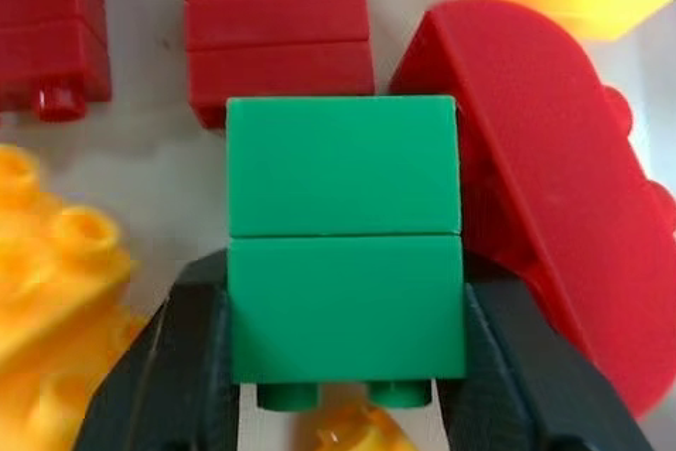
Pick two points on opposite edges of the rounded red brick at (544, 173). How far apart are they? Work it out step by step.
True span ≈ 6.6 cm
Edge pixels: (459, 0), (658, 403)
Span in pixels = √((658 - 459)² + (403 - 0)²) = 449 px
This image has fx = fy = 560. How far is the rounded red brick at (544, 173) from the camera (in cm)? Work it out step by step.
Distance from the camera = focal length × true span / span in pixels = 560 × 6.6 / 449 = 8.2 cm
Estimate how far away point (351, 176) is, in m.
0.077
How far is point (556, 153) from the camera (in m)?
0.084
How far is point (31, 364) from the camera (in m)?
0.076
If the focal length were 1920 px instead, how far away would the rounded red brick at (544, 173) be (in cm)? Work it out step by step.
Distance from the camera = focal length × true span / span in pixels = 1920 × 6.6 / 449 = 28.2 cm
